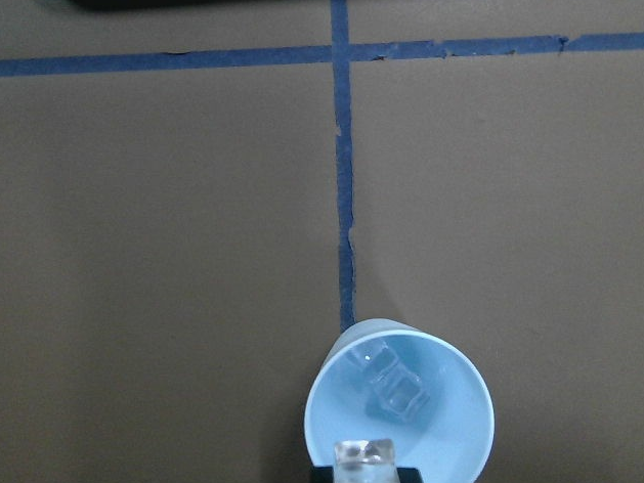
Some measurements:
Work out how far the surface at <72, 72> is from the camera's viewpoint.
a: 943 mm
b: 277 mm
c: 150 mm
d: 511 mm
b
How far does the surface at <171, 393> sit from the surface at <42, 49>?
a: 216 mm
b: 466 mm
a
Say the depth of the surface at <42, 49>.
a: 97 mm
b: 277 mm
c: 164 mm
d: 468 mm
b
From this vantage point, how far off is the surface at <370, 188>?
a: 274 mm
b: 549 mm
a
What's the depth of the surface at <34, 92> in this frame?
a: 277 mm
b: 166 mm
a
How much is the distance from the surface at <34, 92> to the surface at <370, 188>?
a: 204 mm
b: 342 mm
a
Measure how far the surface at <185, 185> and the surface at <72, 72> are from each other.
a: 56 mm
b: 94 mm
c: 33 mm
b
